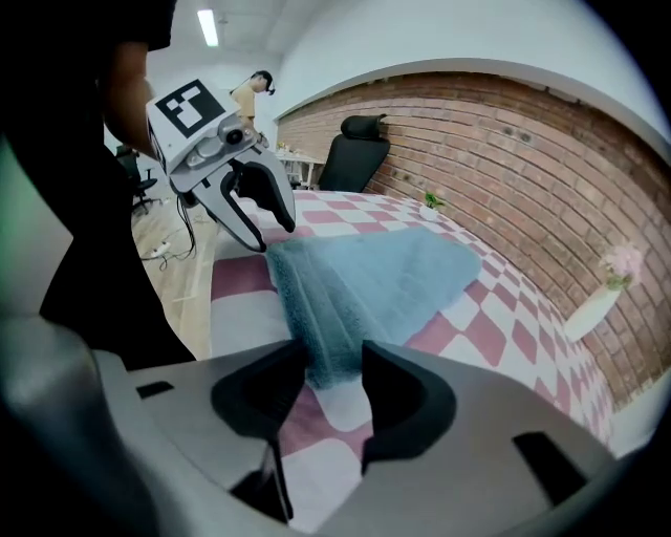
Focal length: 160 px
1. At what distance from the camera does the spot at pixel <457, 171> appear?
~52.4 centimetres
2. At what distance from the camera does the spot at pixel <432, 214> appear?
~46.1 centimetres
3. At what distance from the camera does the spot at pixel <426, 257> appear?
~20.8 centimetres
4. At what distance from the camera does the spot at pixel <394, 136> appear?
~73.8 centimetres
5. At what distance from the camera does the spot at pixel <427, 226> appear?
~44.2 centimetres
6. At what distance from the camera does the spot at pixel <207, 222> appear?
~160.9 centimetres
